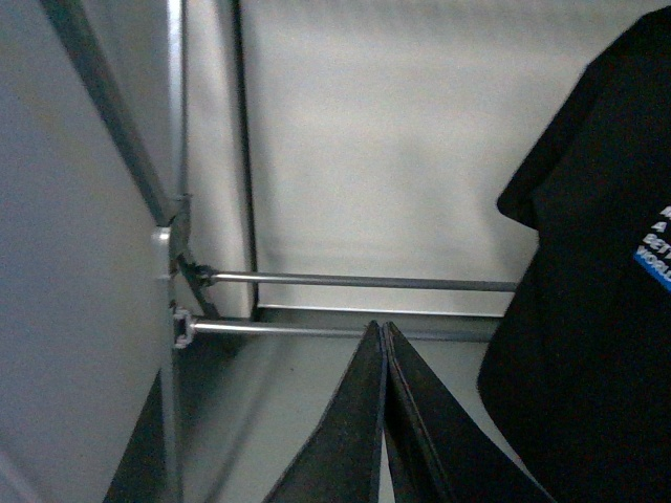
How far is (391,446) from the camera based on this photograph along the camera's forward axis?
85 mm

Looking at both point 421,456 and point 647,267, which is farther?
point 647,267

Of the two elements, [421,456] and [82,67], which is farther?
[82,67]

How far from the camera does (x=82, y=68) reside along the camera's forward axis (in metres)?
0.491

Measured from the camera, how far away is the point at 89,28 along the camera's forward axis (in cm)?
46.2

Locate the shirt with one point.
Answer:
(598, 293)

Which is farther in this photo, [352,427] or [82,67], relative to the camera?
[82,67]

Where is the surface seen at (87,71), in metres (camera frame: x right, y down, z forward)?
(-0.294, -0.221, 0.493)

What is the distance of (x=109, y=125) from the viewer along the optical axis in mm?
571

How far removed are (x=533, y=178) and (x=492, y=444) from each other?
2.343ft

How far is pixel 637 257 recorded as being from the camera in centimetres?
51.1

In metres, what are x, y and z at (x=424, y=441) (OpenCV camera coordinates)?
(0.014, 0.029, 0.066)

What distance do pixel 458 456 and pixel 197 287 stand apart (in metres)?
1.057

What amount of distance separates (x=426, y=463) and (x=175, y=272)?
840 mm

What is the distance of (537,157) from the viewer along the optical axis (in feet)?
2.233

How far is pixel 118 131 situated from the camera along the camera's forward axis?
0.580m

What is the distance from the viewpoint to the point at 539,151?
0.677m
